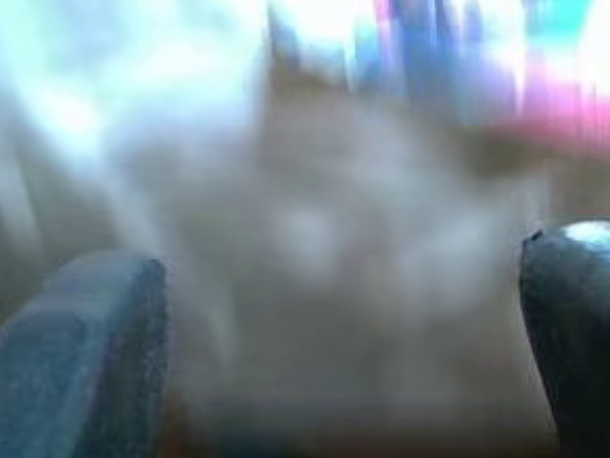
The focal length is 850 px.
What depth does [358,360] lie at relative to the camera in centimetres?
31.4

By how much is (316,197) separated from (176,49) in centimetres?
7.0

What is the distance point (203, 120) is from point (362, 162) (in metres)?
0.056

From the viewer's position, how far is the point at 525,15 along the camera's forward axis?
263 mm

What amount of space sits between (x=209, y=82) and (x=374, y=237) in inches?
3.03

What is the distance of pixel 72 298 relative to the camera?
7.9cm

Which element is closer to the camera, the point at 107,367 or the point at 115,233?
the point at 107,367

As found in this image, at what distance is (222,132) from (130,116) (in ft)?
0.108

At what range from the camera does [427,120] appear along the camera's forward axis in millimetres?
275

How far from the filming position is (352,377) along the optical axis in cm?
31.9

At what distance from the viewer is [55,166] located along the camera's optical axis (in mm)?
298

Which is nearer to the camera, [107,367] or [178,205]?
[107,367]

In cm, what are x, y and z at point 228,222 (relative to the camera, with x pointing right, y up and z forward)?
(-2.7, 0.2, 29.7)

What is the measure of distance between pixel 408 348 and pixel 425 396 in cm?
2.5

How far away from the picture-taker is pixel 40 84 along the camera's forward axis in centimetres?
29.6

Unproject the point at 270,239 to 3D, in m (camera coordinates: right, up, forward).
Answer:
(-0.012, -0.004, 0.296)

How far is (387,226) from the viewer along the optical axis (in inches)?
11.31

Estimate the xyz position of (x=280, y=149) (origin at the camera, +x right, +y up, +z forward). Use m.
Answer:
(-0.008, 0.027, 0.286)

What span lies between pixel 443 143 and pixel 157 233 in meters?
0.106

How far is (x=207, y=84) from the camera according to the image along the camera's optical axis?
287 millimetres
